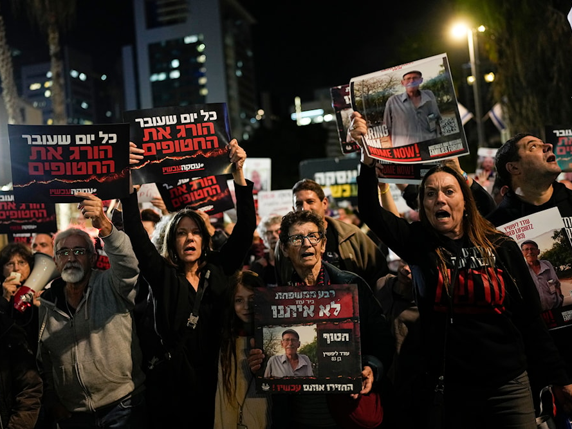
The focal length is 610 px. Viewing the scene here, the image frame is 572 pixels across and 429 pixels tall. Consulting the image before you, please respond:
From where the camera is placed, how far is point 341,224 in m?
5.20

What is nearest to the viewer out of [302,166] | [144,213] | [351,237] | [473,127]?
[351,237]

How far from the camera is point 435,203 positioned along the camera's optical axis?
11.7ft

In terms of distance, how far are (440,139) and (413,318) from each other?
54.0 inches

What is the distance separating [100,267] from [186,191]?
4.27ft

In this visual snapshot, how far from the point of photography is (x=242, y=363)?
12.4 feet

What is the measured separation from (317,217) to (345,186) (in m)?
8.38

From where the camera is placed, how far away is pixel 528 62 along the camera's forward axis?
600 inches

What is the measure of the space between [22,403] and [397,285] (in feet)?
8.87

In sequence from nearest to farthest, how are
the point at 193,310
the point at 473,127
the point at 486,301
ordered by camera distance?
the point at 486,301, the point at 193,310, the point at 473,127

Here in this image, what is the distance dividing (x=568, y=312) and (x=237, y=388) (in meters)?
2.07

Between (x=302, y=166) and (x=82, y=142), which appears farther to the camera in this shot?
(x=302, y=166)

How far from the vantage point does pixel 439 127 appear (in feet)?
15.2

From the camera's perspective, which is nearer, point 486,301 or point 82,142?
point 486,301

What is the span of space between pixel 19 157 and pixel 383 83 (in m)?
2.69

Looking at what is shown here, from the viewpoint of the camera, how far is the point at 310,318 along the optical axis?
343 centimetres

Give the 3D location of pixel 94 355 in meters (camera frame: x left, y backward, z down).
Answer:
(1.25, -3.94, 0.92)

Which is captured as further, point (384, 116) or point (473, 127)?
point (473, 127)

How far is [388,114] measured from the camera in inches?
183

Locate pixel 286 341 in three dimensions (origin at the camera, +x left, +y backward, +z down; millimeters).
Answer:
(-4, -3423, 715)

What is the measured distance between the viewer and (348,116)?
588cm

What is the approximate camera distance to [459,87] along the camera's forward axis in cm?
3431

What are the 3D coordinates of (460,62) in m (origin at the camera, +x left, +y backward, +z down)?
(-10.69, -37.43, -9.31)
